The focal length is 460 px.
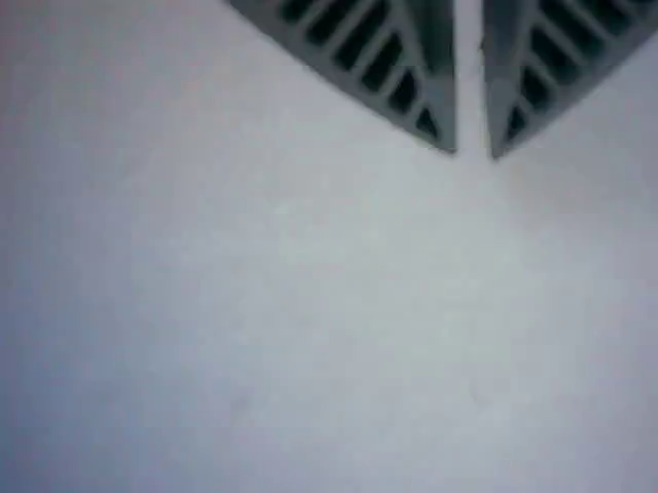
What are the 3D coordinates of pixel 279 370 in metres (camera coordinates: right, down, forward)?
(-0.017, 0.044, 0.164)

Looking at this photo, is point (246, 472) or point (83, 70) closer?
point (246, 472)

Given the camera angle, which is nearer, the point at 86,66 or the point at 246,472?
the point at 246,472

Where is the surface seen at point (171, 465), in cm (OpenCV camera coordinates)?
(-5.2, 7.3, 15.5)

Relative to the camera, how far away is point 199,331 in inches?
6.67

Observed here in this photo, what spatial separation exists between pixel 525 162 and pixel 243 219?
0.115 m

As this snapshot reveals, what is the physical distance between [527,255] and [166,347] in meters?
0.137

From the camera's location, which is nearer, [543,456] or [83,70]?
[543,456]

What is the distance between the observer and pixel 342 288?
0.566 ft

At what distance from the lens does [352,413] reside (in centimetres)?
15.8

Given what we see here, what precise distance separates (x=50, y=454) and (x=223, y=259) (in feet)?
0.287

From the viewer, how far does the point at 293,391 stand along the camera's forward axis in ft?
0.528

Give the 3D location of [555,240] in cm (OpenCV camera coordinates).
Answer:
(8.5, -0.2, 17.5)

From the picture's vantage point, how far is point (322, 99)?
0.657 feet

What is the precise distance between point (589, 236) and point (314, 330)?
109 millimetres

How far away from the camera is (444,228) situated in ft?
0.585

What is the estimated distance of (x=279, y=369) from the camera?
0.537ft

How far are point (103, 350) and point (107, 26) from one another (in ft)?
0.494

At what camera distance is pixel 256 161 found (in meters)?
0.192

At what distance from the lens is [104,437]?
0.522ft

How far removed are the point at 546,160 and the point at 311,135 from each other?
0.095 meters
